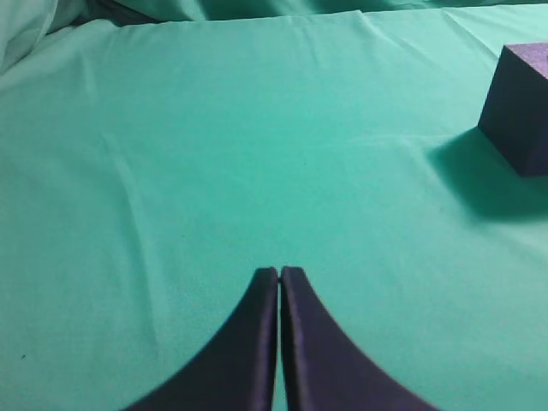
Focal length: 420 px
Query: the camera and the surface at [203, 328] less than 4 inches apart? Write 1 for yes and 0 for no.
Result: 0
Query: Find a cube and give the pixel. Don't guess: give "none" if it isn't shown.
Result: [520, 103]
